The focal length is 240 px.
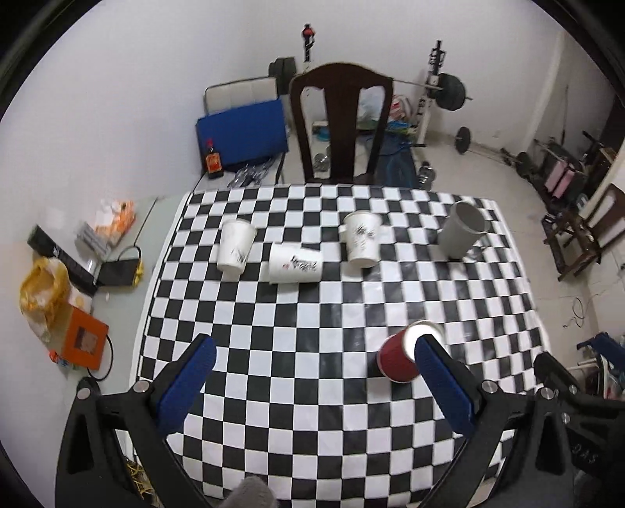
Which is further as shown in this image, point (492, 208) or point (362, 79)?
point (362, 79)

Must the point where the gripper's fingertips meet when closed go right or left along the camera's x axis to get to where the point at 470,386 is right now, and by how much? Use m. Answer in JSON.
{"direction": "right", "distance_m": 0.057}

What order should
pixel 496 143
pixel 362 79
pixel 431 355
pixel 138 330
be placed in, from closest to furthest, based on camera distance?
pixel 431 355
pixel 138 330
pixel 362 79
pixel 496 143

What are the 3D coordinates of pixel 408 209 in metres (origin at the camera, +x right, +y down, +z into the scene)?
(0.214, -0.126, 0.509)

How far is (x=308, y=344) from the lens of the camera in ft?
1.209

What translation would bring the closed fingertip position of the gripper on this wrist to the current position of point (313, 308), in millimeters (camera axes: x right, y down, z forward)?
(-2, 38, 269)

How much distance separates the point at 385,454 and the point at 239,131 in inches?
48.97

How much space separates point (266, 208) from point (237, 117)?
2.420 ft

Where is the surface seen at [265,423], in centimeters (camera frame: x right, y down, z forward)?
(-7.4, 24.2, 30.3)

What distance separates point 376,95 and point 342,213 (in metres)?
1.509

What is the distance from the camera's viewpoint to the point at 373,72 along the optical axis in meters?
0.674

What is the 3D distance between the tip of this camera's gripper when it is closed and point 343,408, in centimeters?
26.2

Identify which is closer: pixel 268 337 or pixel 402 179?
pixel 268 337

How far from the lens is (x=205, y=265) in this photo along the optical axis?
17.71 inches

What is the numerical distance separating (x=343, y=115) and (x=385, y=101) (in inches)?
7.19

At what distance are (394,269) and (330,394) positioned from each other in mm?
249

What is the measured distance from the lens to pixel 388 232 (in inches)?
18.73

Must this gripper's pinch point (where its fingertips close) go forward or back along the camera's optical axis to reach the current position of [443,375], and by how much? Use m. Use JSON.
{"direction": "back", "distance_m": 0.052}

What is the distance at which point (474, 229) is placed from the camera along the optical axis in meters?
0.405

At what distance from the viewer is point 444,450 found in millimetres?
256

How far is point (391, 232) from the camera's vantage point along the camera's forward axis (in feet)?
1.560

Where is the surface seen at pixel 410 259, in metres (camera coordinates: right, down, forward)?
(0.188, -0.010, 0.442)

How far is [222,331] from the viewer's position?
1.250ft

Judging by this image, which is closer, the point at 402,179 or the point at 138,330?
the point at 138,330

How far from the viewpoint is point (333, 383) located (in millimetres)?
335

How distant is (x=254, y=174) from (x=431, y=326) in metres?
0.992

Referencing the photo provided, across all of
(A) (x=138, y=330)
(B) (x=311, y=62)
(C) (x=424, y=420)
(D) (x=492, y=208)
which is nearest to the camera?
(C) (x=424, y=420)
